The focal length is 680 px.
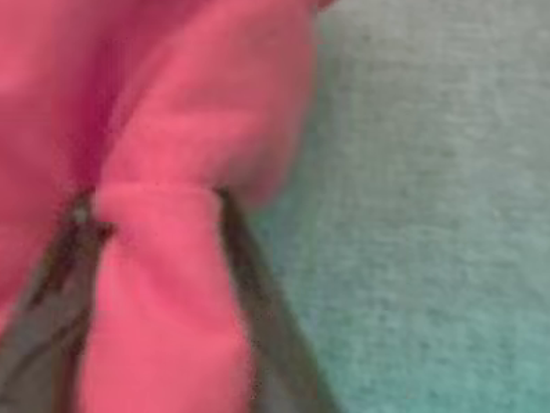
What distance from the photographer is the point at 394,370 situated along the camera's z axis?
9.6 cm

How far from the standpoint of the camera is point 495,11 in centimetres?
12.1

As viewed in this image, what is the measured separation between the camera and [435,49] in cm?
11.9

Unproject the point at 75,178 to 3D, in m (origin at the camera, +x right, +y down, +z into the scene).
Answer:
(-0.027, -0.004, 0.090)

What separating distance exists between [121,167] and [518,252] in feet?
0.18

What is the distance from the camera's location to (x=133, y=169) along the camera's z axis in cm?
8.1

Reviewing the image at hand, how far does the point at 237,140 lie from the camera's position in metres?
0.09

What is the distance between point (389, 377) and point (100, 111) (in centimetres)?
5.2

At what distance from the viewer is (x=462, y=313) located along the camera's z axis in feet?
0.32

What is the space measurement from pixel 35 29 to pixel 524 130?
7.3 cm

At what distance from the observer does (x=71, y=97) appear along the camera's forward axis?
0.288 ft

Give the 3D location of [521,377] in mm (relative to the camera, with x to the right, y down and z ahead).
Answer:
(30, 21, 94)

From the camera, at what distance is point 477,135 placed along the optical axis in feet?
0.36

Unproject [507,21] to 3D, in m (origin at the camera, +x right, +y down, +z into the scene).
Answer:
(0.038, -0.031, 0.120)

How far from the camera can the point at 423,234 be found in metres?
0.10
